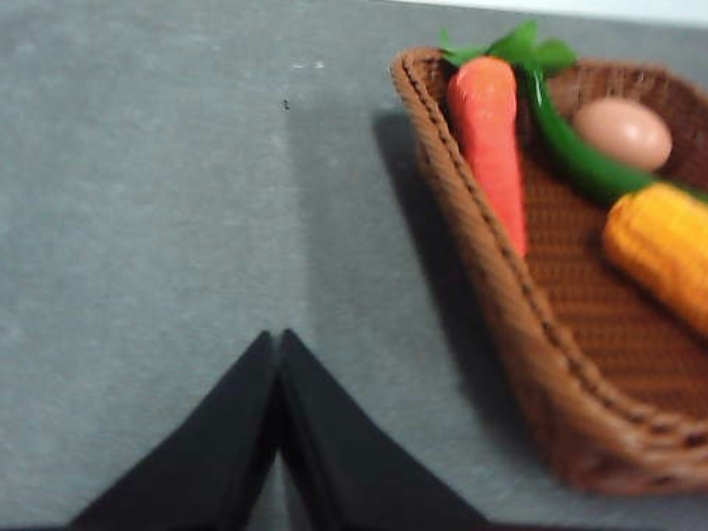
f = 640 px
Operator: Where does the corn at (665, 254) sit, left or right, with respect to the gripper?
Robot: Easy: right.
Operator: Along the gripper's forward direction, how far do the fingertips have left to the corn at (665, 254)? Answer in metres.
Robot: About 0.158 metres along the axis.
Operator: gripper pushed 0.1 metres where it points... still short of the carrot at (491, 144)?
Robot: Yes.
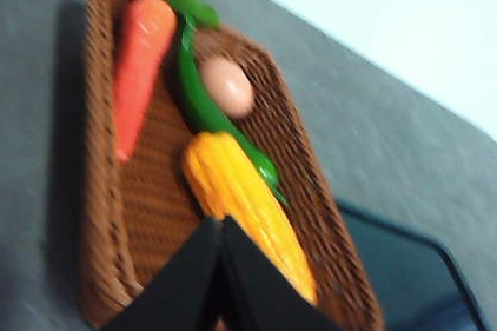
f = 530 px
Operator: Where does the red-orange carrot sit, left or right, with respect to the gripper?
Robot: Easy: left.
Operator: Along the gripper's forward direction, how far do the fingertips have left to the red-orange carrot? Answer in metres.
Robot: About 0.256 metres along the axis.
